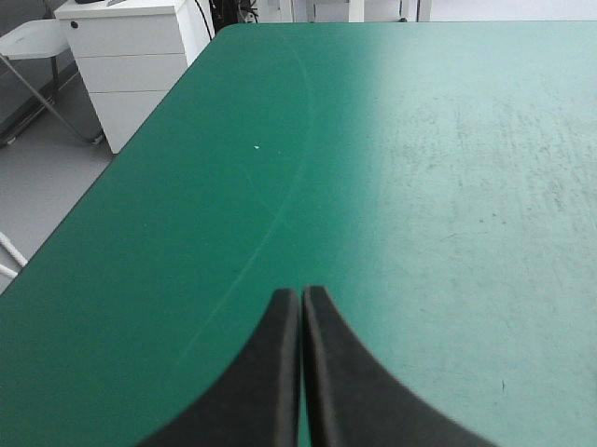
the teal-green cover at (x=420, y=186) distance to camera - 41.8 cm
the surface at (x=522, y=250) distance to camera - 35.1 cm
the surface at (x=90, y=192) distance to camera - 45.1 cm
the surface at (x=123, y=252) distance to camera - 38.6 cm
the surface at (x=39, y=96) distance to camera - 188.5 cm
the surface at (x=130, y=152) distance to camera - 50.1 cm
